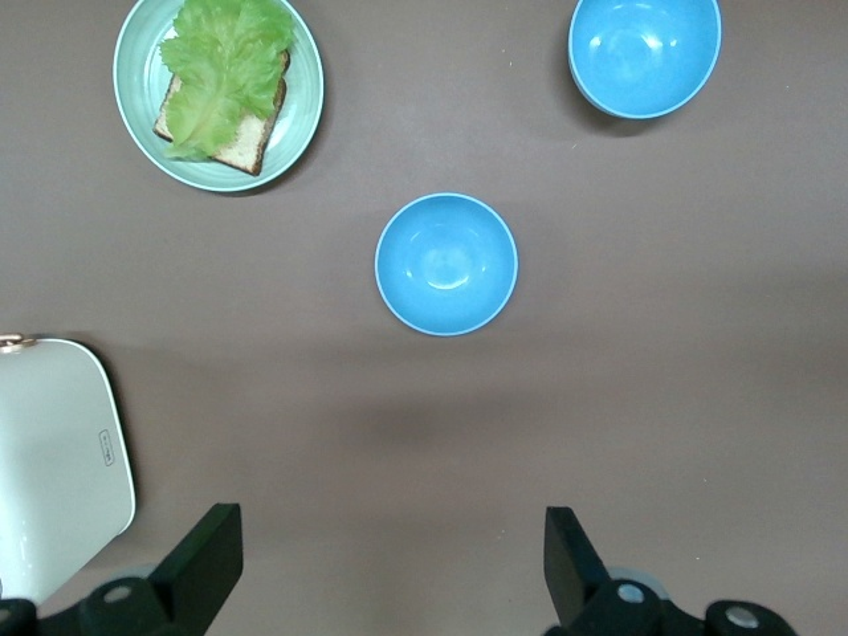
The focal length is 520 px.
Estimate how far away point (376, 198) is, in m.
0.526
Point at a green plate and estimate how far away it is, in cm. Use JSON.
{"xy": [134, 54], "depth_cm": 49.2}
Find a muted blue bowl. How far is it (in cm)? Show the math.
Position in the image: (447, 263)
Opposite edges: (374, 265), (518, 265)
Apparent size = 518 − 374 = 144 px
Real size ≈ 13.9 cm
Distance = focal length × real size / apparent size = 520 × 13.9 / 144 = 50.2 cm
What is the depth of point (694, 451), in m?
0.568
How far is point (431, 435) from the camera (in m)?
0.568
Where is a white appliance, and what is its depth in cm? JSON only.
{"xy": [53, 464], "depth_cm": 45.4}
